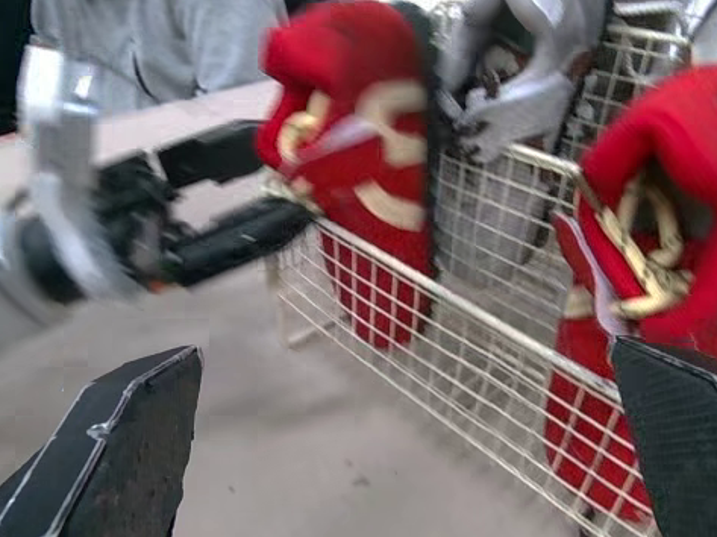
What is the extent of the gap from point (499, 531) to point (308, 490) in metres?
0.086

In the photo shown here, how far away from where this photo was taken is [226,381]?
32.0 centimetres

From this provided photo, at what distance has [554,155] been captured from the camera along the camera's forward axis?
266 millimetres

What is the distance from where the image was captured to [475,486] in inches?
10.51

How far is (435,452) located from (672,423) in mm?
211

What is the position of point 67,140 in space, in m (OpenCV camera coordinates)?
(-0.116, -0.051, 0.236)

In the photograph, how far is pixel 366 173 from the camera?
249 millimetres

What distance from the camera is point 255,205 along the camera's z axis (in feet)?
0.872

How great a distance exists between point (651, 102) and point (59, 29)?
113.1cm

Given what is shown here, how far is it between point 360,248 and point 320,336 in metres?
0.102

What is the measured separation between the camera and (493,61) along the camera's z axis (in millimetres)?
256

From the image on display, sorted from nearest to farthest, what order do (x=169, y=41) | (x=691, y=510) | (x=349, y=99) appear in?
1. (x=691, y=510)
2. (x=349, y=99)
3. (x=169, y=41)

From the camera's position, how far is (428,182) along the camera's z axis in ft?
0.883

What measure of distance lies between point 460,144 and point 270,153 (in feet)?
0.276

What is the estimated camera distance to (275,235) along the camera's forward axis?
0.260 m

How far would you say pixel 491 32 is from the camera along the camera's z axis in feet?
0.811

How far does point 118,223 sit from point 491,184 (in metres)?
0.171

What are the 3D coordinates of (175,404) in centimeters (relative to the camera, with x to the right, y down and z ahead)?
(-2.8, 2.0, 8.8)

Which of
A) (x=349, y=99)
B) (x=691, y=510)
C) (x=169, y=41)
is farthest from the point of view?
(x=169, y=41)

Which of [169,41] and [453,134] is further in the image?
[169,41]

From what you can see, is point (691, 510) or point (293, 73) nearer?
point (691, 510)

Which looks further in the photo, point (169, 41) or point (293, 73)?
point (169, 41)

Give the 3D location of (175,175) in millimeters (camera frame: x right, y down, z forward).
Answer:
(-98, -49, 315)
